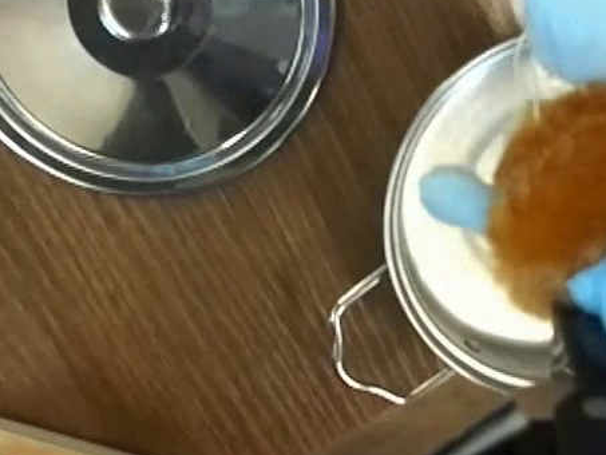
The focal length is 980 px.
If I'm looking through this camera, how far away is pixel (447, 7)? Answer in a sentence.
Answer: I'd estimate 266 mm.
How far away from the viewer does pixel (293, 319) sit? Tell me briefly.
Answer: Depth: 284 mm.
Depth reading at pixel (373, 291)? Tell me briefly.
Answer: About 282 mm from the camera.
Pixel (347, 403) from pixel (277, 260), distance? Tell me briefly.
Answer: About 48 mm.
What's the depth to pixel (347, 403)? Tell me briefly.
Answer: 289 mm.
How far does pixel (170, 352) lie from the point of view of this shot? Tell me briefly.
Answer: Depth: 285 mm.
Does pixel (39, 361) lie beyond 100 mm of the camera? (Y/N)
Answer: Y.
